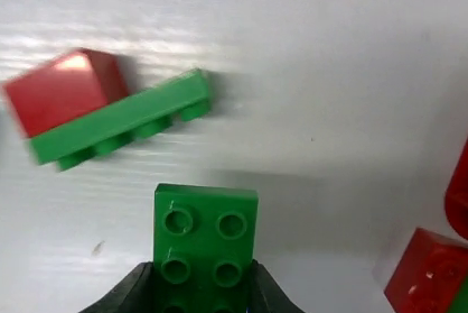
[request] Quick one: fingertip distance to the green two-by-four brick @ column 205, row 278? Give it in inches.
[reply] ~0.4 inches
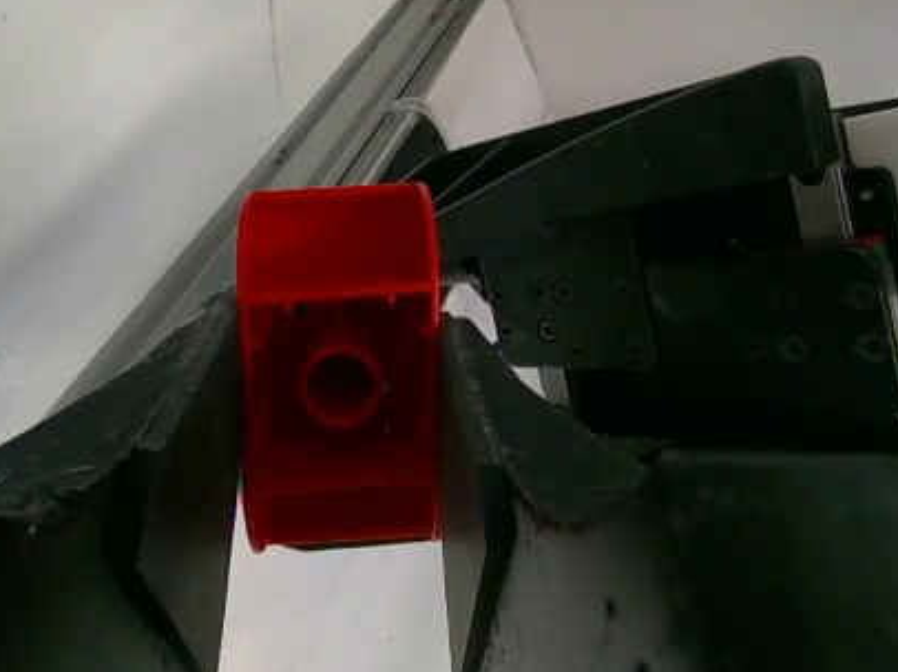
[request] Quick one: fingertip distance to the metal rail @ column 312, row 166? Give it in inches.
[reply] ~15.6 inches
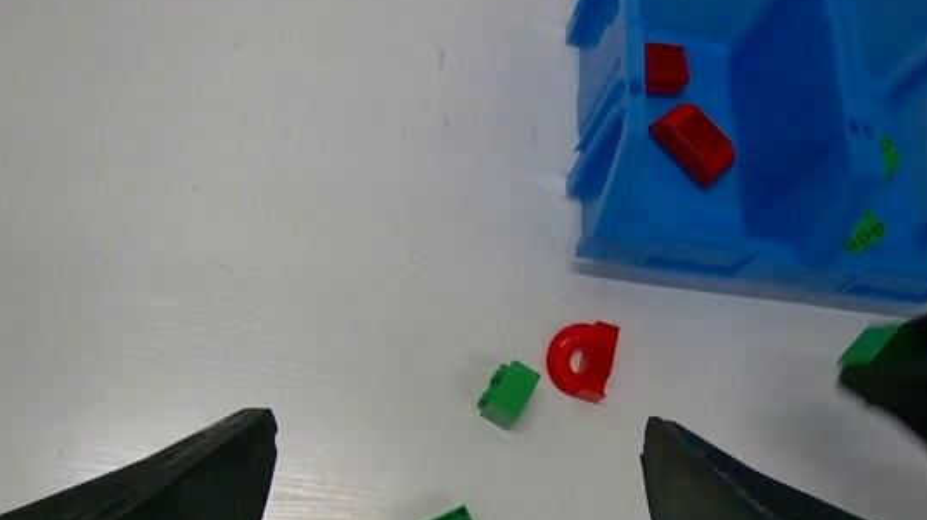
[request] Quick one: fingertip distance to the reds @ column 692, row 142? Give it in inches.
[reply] ~16.2 inches
